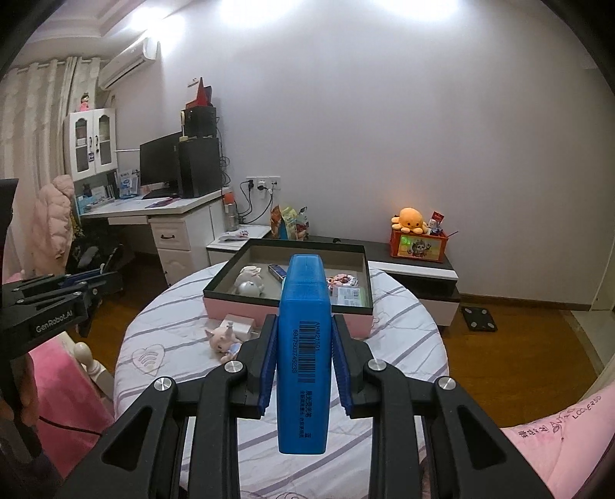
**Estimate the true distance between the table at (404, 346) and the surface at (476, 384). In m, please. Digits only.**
1.054

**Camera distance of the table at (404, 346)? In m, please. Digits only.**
0.327

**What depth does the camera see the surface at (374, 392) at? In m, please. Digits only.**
0.066

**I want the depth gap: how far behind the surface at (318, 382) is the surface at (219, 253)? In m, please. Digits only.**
1.278

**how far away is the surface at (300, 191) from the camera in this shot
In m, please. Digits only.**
1.473

